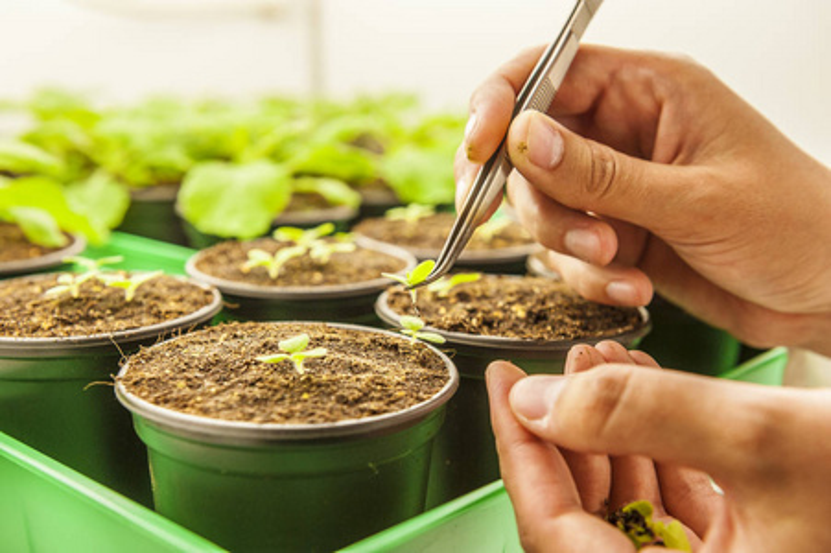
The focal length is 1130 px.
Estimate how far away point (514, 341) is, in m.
0.413
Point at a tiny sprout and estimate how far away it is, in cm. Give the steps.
Location: (80, 279)
Edges: (46, 295), (122, 257)
Span in pixels = √((122 - 46)² + (295 - 257)²) = 85 px
True span ≈ 3.4 cm
Distance = focal length · true span / span in pixels = 1130 · 3.4 / 85 = 45.2 cm
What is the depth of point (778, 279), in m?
0.456
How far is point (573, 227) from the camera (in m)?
0.453
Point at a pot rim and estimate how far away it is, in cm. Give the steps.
Location: (275, 428)
Edges: (124, 406), (452, 395)
Span in pixels = √((452 - 124)² + (406 - 395)²) = 328 px
True span ≈ 9.7 cm
Distance = focal length · true span / span in pixels = 1130 · 9.7 / 328 = 33.4 cm
